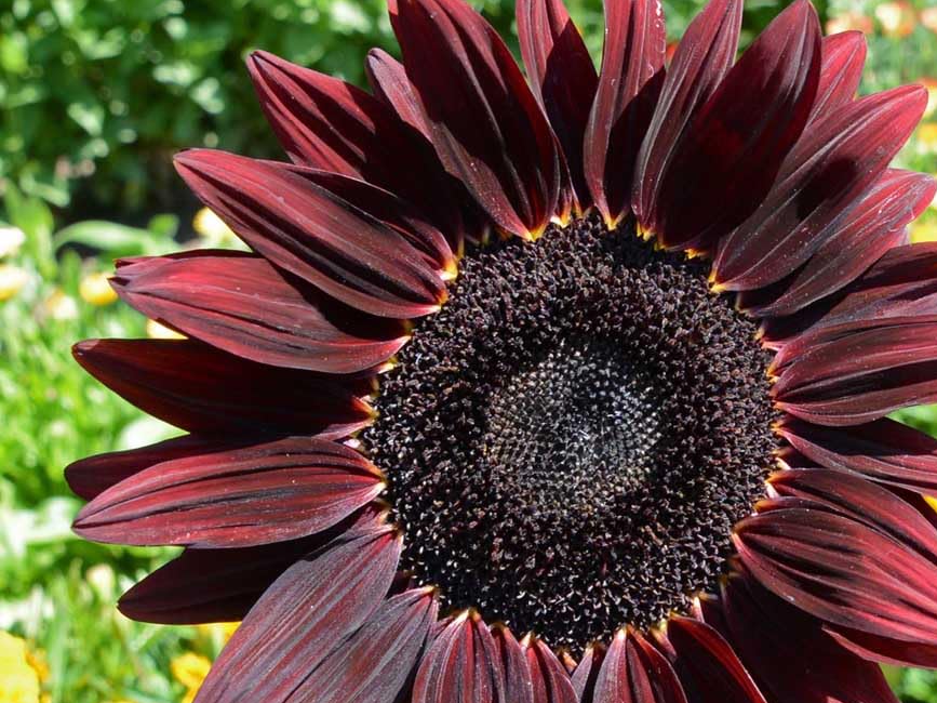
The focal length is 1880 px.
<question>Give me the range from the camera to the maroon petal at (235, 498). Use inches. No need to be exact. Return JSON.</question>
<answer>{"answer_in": 12}</answer>
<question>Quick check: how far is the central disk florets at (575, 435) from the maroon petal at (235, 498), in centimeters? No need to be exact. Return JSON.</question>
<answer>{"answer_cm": 6}</answer>
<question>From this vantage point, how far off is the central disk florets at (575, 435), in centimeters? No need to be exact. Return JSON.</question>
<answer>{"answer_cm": 32}</answer>
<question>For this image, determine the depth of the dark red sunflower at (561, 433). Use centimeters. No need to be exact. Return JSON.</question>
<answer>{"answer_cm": 32}</answer>
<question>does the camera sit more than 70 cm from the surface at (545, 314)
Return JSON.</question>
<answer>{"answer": false}</answer>
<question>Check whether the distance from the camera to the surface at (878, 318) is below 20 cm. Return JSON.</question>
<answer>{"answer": false}</answer>
